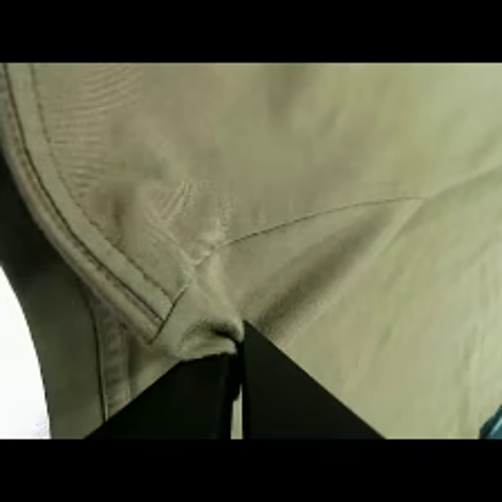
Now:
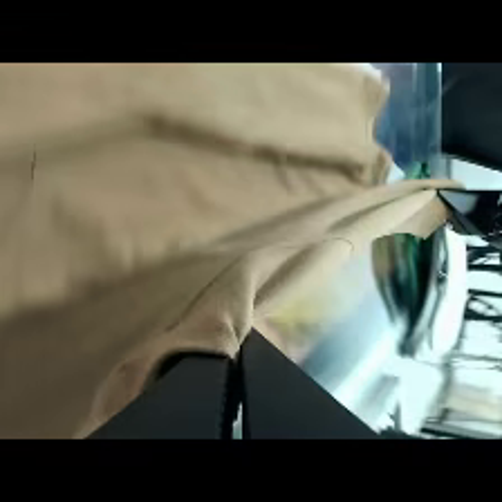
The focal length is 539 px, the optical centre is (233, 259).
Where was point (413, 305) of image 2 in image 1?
out of view
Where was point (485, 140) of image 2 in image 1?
out of view
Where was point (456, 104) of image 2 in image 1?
out of view
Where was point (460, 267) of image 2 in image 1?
out of view
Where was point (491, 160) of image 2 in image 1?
out of view
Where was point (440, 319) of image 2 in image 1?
out of view
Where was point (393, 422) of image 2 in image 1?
out of view
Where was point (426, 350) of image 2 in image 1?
out of view
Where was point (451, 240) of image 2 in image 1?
out of view
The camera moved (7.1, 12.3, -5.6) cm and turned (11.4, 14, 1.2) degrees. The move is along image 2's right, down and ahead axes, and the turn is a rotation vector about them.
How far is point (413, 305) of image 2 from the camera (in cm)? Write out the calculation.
In image 1: out of view, so can't triangulate
Estimated depth ≈ 96.9 cm
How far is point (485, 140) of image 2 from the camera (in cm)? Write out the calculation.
In image 1: out of view, so can't triangulate
Estimated depth ≈ 164.6 cm
